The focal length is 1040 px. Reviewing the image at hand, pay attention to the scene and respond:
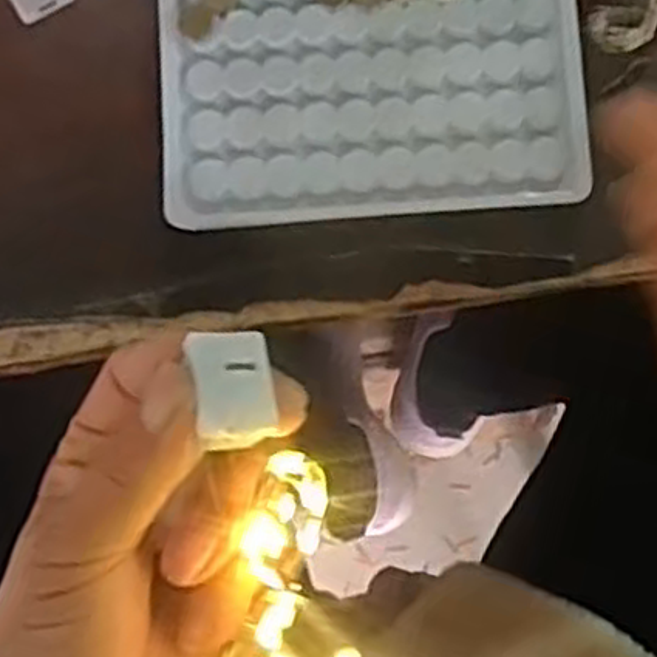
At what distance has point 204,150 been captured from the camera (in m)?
0.323

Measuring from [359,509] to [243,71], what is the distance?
1.710 feet

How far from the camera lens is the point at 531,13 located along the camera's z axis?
31.8 cm

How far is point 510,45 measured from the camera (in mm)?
317

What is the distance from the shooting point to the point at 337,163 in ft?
1.046

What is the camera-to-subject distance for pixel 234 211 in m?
0.323

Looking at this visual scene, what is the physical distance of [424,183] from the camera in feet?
1.040

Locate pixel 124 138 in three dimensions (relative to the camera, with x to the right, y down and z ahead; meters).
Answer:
(-0.068, -0.064, 0.350)

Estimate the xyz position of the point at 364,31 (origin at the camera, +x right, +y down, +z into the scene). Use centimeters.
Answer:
(1.2, -9.4, 32.1)

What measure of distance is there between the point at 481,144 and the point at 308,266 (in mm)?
68

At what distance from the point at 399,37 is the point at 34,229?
0.138 m

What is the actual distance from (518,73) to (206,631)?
0.610ft

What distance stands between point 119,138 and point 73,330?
0.066 meters

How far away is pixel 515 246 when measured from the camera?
0.331 m

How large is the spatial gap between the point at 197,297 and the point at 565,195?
0.400 feet

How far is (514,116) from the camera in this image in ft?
1.036

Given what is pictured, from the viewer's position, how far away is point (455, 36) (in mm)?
319

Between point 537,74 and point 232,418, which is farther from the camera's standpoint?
point 537,74

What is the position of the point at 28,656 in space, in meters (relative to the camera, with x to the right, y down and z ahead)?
(-0.071, 0.078, 0.261)
